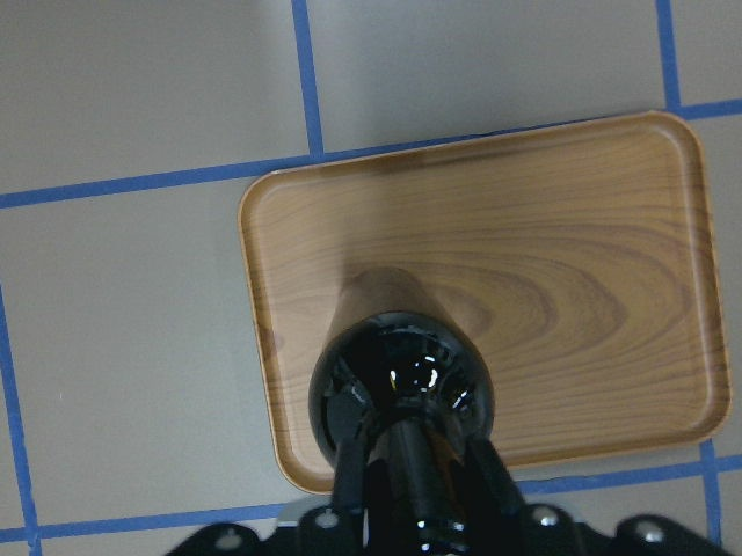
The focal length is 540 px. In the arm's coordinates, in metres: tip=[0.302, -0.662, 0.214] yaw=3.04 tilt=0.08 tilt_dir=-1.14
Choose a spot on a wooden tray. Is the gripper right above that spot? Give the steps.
Wooden tray: at (580, 266)
Where the gripper would land: (415, 472)
Error right in the image: about 0.119 m
Error up in the image: about 0.057 m
Image right, in the arm's axes = (cos(yaw), sin(yaw)) = (cos(3.04), sin(3.04)) = (-0.995, 0.101)
Image up, in the arm's axes = (-sin(yaw), cos(yaw)) = (-0.101, -0.995)
Move = error right * image right + error up * image up = 0.119 * (-0.995, 0.101) + 0.057 * (-0.101, -0.995) = (-0.124, -0.045) m
Goal = tip + move = (0.302, -0.662) + (-0.124, -0.045) = (0.178, -0.707) m
Length of the move = sqrt((-0.124)^2 + (-0.045)^2) = 0.132 m
Lined up (within 0.02 m)? 0.132 >= 0.02, so no
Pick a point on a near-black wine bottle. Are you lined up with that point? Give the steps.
Near-black wine bottle: at (400, 375)
Where the gripper would land: (415, 472)
Error right in the image: about -0.004 m
Error up in the image: about 0.023 m
Image right, in the arm's axes = (cos(yaw), sin(yaw)) = (cos(3.04), sin(3.04)) = (-0.995, 0.101)
Image up, in the arm's axes = (-sin(yaw), cos(yaw)) = (-0.101, -0.995)
Move = error right * image right + error up * image up = -0.004 * (-0.995, 0.101) + 0.023 * (-0.101, -0.995) = (0.002, -0.023) m
Goal = tip + move = (0.302, -0.662) + (0.002, -0.023) = (0.304, -0.685) m
Length of the move = sqrt(0.002^2 + (-0.023)^2) = 0.023 m
Lined up (within 0.02 m)? 0.023 >= 0.02, so no
